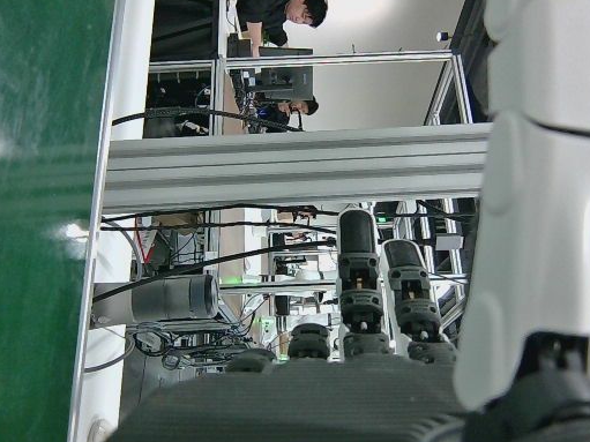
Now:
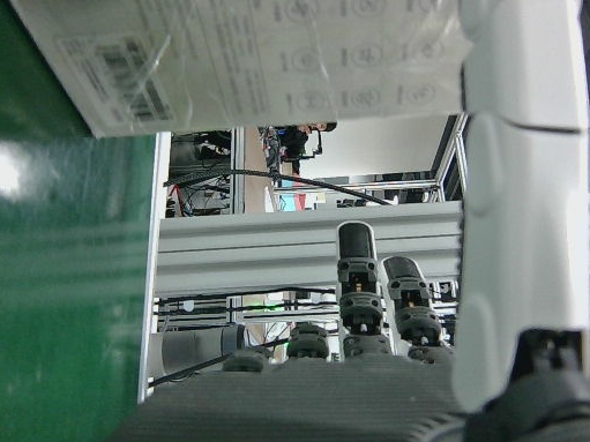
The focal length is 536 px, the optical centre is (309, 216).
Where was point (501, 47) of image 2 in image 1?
moved
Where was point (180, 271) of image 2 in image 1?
[138, 188]
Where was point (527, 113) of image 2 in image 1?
moved
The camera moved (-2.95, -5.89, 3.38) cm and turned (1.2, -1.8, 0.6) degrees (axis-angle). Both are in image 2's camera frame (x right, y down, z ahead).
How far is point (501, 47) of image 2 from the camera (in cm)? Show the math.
Same point in image 1: it moved, so can't triangulate
Depth by eye ≈ 7.6 cm
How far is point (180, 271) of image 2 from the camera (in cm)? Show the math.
Same point in image 1: (138, 188)
Lens distortion: small
With the camera's turn undone = (138, 188) rotated by (-1.2, 1.8, -0.6) degrees = (156, 201)
Shift in y = 201 - 271 = -70 px
Pixels from centre = 201 - 216 = -15 px
Depth = (focal length · move down - pixels from centre · move ahead) / shift = (536 · (-5.89) - (-15) · 3.38) / (-70) = (-3157.04 - (-50.7)) / (-70) = -3106.34 / (-70) = 44.4 cm
